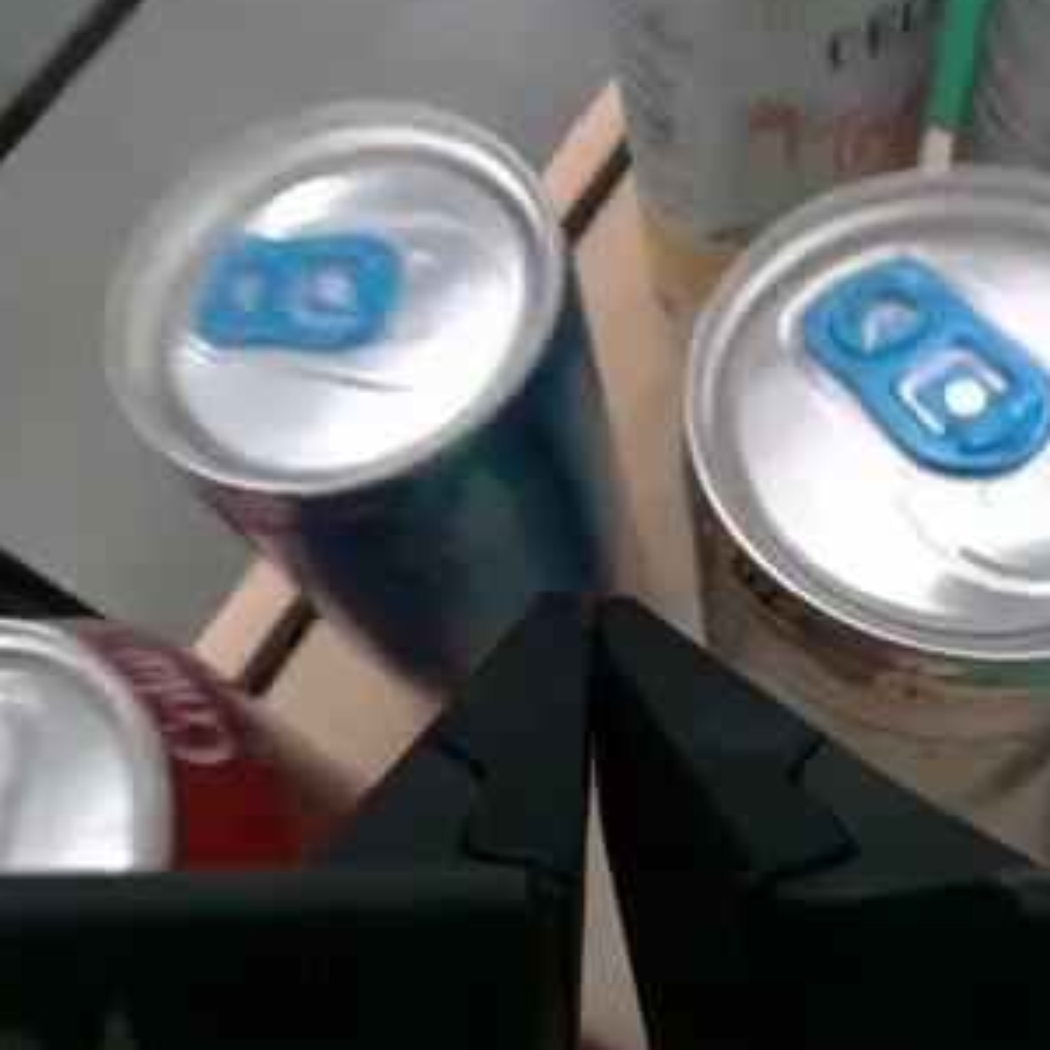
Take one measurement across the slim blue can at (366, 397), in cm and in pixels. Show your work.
Real span ≈ 4.6 cm
Edges: (199, 496), (573, 276)
Span in pixels = √((573 - 199)² + (496 - 276)²) = 434 px
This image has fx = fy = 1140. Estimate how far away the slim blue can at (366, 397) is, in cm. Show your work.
Depth = focal length · real span / span in pixels = 1140 · 4.6 / 434 = 12.1 cm
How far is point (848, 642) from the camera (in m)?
0.103
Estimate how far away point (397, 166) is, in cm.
13.1
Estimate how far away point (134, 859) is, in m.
0.110
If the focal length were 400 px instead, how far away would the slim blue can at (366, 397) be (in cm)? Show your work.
Depth = focal length · real span / span in pixels = 400 · 4.6 / 434 = 4.2 cm
